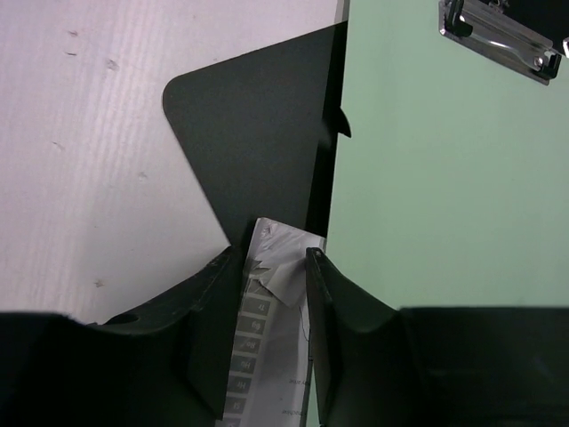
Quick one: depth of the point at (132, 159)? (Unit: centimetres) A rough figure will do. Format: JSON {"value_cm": 14}
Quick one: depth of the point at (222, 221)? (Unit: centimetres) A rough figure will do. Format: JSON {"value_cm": 15}
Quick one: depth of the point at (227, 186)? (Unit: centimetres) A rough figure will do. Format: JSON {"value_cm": 15}
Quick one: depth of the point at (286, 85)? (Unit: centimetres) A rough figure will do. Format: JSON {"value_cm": 16}
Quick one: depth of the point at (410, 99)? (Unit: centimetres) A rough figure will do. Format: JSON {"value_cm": 19}
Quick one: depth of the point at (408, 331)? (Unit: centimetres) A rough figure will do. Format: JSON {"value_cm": 4}
